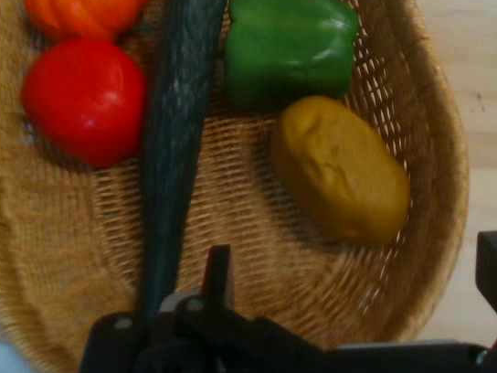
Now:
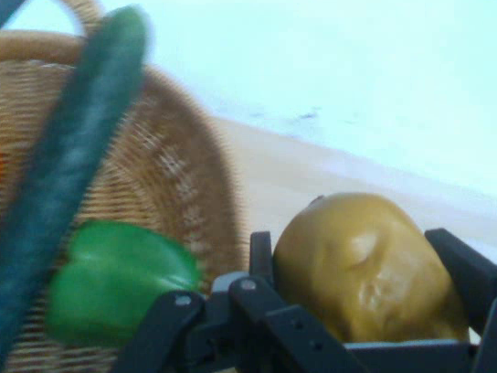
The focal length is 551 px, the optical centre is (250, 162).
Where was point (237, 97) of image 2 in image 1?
out of view
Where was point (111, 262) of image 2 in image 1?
[271, 15]
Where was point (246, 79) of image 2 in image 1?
out of view
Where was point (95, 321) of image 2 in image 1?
[269, 68]
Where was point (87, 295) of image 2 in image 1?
[256, 47]
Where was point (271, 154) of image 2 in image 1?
out of view
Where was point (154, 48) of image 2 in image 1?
out of view
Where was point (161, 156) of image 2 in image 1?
out of view
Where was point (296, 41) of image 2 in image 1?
out of view
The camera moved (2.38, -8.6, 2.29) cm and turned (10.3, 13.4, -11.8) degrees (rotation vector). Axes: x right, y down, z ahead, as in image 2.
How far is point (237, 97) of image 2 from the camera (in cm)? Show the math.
Same point in image 1: out of view, so can't triangulate
Depth by eye ≈ 46.3 cm
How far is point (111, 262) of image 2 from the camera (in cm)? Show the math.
Same point in image 1: (271, 15)
Lens distortion: small
Corrected for the turn = (271, 15) rotated by (-10.3, -13.4, 11.8) degrees = (162, 110)
Shift in y = 110 − 262 = -152 px
Pixels from centre = 110 − 162 = -52 px
Depth = (focal length × move down − pixels from centre × move ahead) ÷ shift = (551 × (-8.6) − (-52) × 2.29) ÷ (-152) = (-4738.6 − (-119.08)) ÷ (-152) = -4619.52 ÷ (-152) = 30.4 cm
